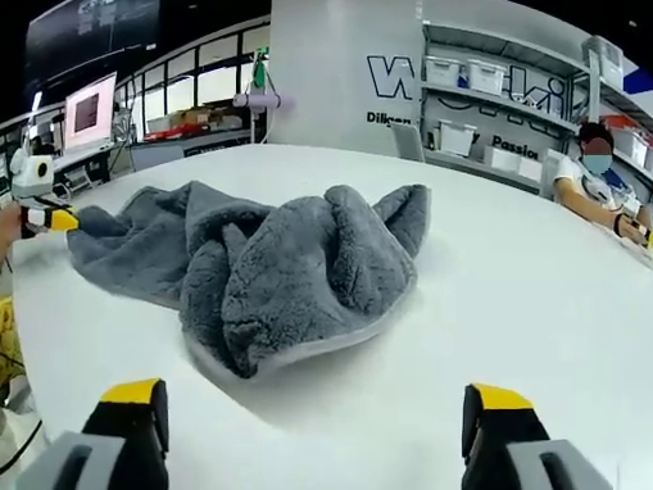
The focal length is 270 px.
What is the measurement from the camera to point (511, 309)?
0.730ft

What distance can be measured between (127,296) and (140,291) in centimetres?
1.9

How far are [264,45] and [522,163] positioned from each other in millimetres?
3344

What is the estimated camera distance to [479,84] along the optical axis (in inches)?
56.44

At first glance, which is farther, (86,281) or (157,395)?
(86,281)

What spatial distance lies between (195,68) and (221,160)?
13.785 ft

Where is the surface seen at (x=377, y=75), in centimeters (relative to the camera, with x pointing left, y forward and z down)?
(-52.1, 225.7, -169.4)

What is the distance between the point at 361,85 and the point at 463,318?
107.59 inches

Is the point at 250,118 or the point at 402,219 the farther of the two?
the point at 250,118

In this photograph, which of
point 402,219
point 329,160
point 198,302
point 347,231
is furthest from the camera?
point 329,160

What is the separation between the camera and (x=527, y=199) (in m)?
0.708

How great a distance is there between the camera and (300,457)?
0.108 meters

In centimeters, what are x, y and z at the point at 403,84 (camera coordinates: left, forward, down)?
(-75.9, 220.9, -157.4)

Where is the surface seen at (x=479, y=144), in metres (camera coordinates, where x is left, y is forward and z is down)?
(-1.457, 2.140, -0.970)

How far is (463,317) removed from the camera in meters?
0.215

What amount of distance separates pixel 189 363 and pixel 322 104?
284.5 cm

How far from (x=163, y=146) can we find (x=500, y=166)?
9.447 feet

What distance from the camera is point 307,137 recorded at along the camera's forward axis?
2.721 meters

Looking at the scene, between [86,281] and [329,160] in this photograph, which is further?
[329,160]

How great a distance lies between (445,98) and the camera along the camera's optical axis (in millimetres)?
2096

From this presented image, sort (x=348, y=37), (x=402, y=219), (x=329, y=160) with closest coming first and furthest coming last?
(x=402, y=219) → (x=329, y=160) → (x=348, y=37)

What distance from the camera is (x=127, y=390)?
0.073 metres

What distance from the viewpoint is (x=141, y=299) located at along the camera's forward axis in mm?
207
